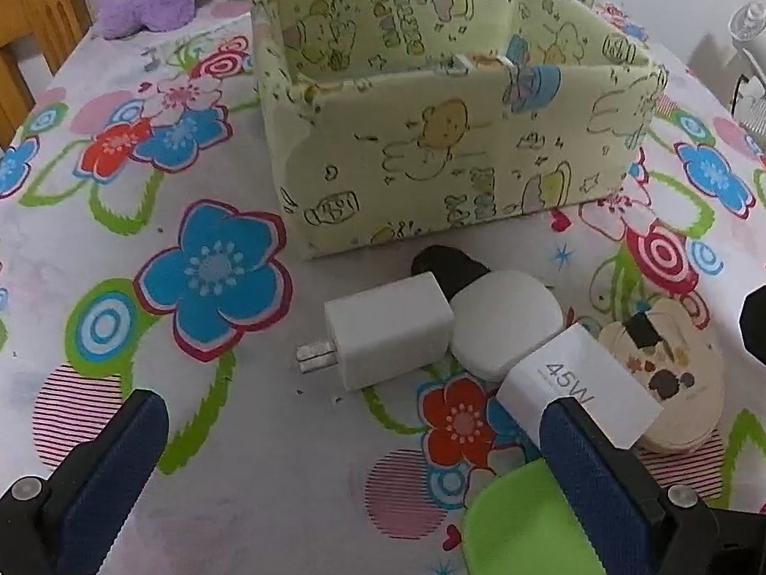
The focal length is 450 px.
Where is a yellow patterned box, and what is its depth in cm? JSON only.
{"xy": [428, 96], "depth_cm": 15.1}
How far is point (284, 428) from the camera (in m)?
0.18
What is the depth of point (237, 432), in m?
0.18
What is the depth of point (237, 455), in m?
0.17
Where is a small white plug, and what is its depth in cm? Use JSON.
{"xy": [391, 329], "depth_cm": 16.3}
